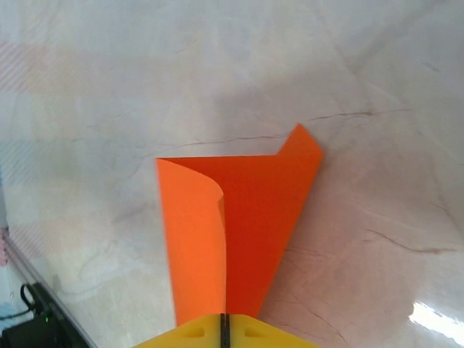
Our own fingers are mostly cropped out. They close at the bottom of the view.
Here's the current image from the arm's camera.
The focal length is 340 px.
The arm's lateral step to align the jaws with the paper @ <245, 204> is eight millimetres to the right.
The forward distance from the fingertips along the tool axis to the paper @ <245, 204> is forty-eight millimetres.
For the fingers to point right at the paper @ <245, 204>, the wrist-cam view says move up.
